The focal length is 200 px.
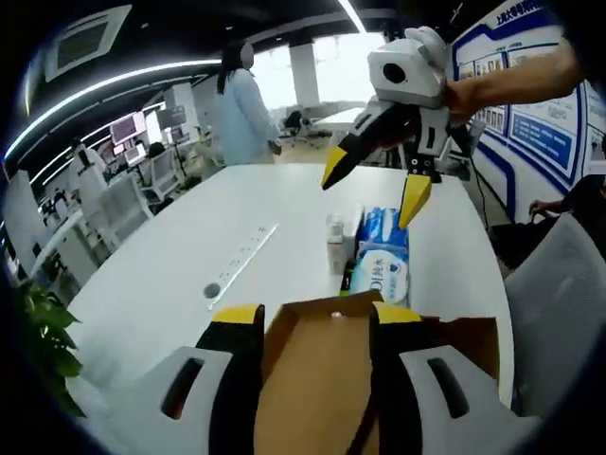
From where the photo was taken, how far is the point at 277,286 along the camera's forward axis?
14.40 inches

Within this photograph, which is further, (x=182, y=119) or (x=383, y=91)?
(x=182, y=119)

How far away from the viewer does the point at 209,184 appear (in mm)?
881

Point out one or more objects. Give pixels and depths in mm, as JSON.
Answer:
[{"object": "white table", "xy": [170, 275], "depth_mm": 406}, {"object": "small white bottle", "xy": [335, 242], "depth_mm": 327}, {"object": "open cardboard shoe box", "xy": [322, 379], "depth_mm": 180}]

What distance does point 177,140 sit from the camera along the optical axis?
112.52 inches

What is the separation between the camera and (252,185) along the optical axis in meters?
0.78

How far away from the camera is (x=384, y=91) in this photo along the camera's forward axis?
6.55 inches

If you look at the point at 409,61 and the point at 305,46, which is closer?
the point at 409,61

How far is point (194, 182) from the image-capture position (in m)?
3.10

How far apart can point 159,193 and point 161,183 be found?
0.16 metres

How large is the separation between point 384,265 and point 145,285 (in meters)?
0.57

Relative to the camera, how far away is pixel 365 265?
0.985 feet

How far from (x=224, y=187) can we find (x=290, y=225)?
18.06 inches

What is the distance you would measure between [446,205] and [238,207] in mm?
674

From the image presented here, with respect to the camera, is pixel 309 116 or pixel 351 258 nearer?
pixel 351 258

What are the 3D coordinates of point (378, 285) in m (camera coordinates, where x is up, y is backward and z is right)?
(-0.093, -0.266, 0.096)

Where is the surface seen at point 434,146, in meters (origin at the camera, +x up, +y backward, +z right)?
(0.066, -0.148, 0.110)

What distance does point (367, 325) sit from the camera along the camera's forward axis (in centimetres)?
21.2
